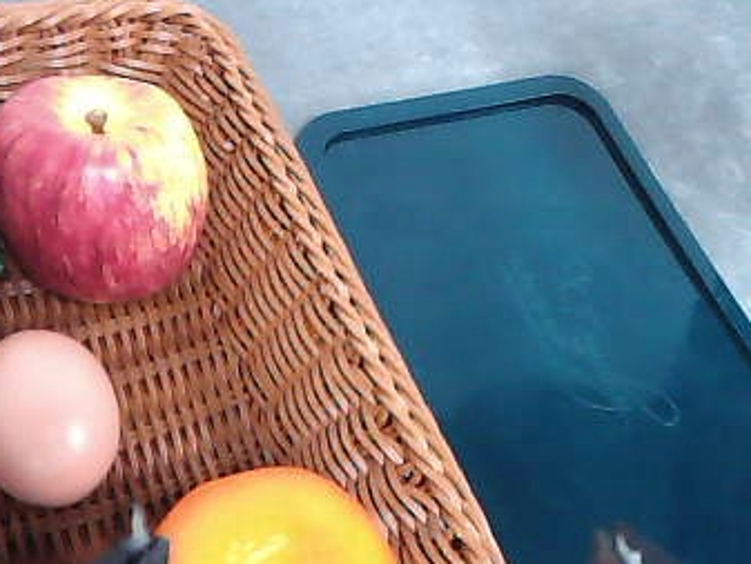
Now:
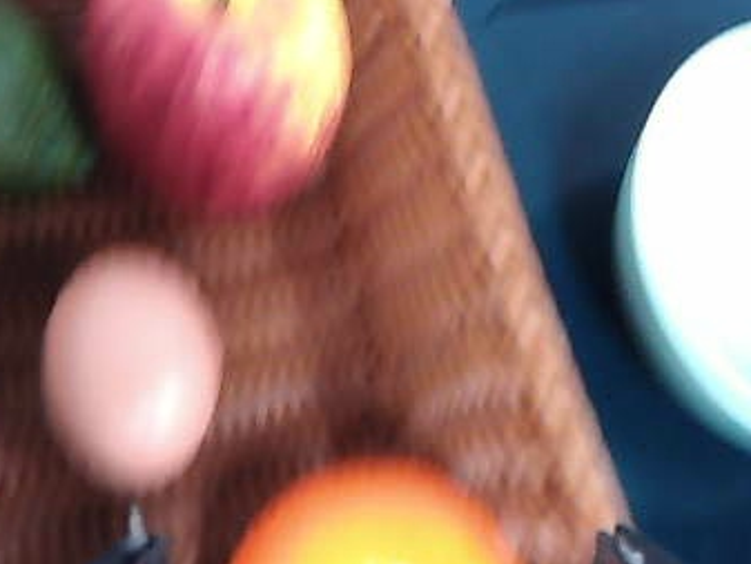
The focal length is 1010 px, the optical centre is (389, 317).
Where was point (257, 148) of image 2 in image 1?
[136, 241]
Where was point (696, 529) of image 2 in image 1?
[552, 534]
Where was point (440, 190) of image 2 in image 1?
[290, 261]
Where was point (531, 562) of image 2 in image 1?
[400, 537]
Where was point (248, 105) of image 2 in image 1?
[125, 207]
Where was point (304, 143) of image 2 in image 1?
[174, 235]
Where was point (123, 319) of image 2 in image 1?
[32, 381]
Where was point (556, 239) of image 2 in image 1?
[403, 313]
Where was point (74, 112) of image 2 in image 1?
out of view
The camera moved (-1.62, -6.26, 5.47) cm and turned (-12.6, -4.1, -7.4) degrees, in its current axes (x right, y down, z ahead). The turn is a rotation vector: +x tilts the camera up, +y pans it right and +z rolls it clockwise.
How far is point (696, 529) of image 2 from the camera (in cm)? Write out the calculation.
Match in image 1: (552, 534)
Lens distortion: small
Corrected for the turn = (552, 534) rotated by (12.6, 4.1, 7.4) degrees = (607, 334)
Disparity in y = 334 − 529 = -195 px
Pixels from centre = 334 − 317 = 17 px
Depth = (focal length × move down − pixels from centre × move ahead) / disparity = (1010 × (-6.26) − 17 × 5.47) / (-195) = (-6322.6 − 92.99) / (-195) = -6415.59 / (-195) = 32.9 cm
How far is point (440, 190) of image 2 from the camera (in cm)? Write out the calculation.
Match in image 1: (290, 261)
Lens distortion: small
Corrected for the turn = (290, 261) rotated by (12.6, 4.1, 7.4) degrees = (383, 25)
Disparity in y = 25 − 190 = -165 px
Pixels from centre = 25 − 317 = -292 px
Depth = (focal length × move down − pixels from centre × move ahead) / disparity = (1010 × (-6.26) − (-292) × 5.47) / (-165) = (-6322.6 − (-1597.24)) / (-165) = -4725.36 / (-165) = 28.6 cm
